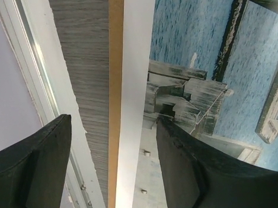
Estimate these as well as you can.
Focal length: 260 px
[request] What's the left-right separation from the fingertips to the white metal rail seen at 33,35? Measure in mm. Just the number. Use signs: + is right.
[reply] -56
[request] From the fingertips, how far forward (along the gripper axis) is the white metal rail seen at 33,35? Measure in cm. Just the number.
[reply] 6.0
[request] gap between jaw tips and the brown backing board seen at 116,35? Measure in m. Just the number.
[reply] 0.050
